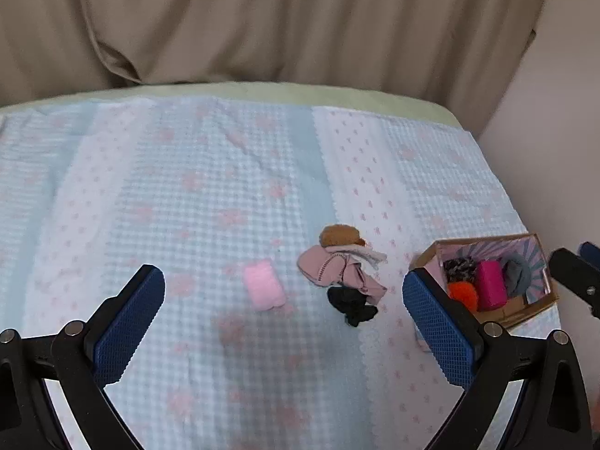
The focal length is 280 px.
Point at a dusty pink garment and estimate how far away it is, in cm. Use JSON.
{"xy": [331, 268], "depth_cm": 44.3}
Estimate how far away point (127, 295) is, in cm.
8.4
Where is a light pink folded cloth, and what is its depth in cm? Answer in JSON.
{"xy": [263, 286], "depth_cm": 40.3}
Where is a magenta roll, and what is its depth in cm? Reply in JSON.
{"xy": [490, 285], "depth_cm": 41.9}
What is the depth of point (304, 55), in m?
0.78
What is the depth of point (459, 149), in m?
0.72
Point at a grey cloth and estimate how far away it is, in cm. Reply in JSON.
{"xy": [515, 272], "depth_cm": 40.8}
